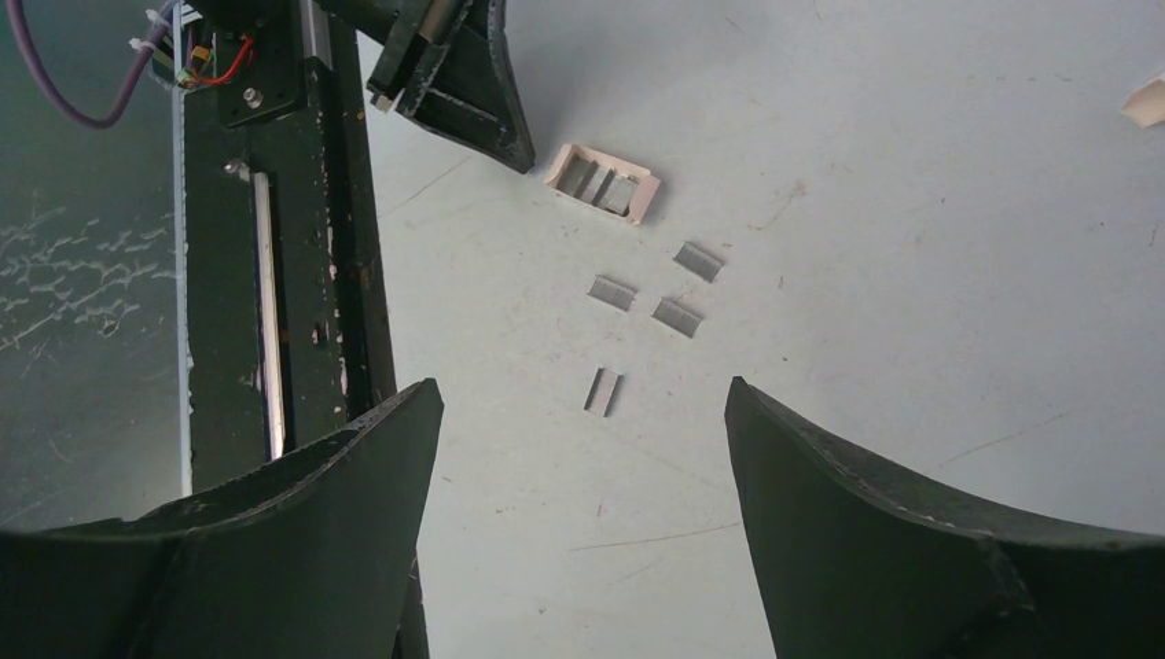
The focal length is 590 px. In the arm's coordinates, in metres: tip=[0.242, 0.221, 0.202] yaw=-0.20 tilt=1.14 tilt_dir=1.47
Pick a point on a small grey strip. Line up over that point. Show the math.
Small grey strip: at (701, 264)
Spot straight below the gripper: (657, 438)
Error right in the image: about 0.029 m
Error up in the image: about 0.100 m
Image right, in the arm's axes = (cos(yaw), sin(yaw)) = (cos(-0.20), sin(-0.20)) = (0.980, -0.199)
Image up, in the arm's axes = (-sin(yaw), cos(yaw)) = (0.199, 0.980)
Move = error right * image right + error up * image up = 0.029 * (0.980, -0.199) + 0.100 * (0.199, 0.980) = (0.048, 0.092) m
Goal = tip + move = (0.242, 0.221) + (0.048, 0.092) = (0.290, 0.313) m
Length of the move = sqrt(0.048^2 + 0.092^2) = 0.104 m
Lined up before moving (within 0.02 m)? 0.104 >= 0.02, so no
